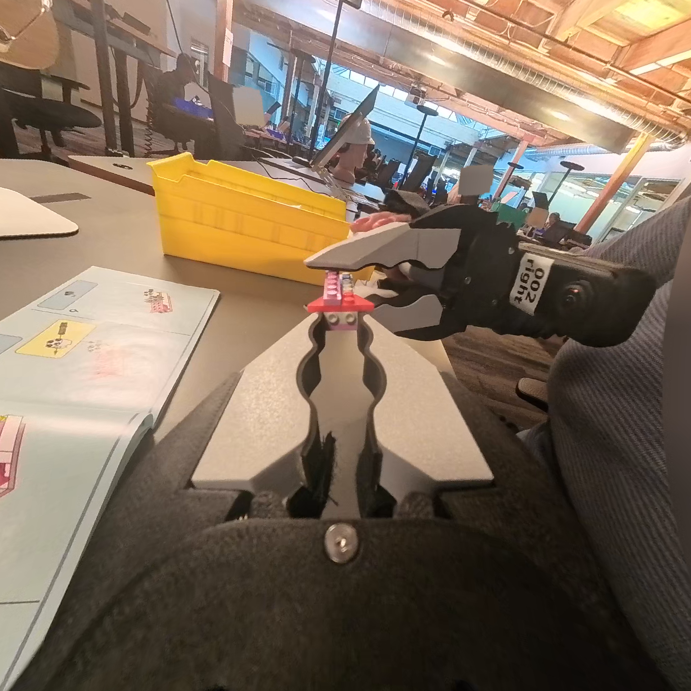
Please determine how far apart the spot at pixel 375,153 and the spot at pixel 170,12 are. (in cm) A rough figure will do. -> 390 centimeters
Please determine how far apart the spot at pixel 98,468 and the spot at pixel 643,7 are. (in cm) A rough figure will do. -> 627 centimeters
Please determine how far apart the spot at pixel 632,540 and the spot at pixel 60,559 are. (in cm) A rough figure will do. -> 28 centimeters
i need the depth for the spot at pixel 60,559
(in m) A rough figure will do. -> 0.11 meters
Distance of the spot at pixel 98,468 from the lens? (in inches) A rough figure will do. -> 5 inches
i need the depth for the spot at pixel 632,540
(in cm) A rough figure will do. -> 16 centimeters
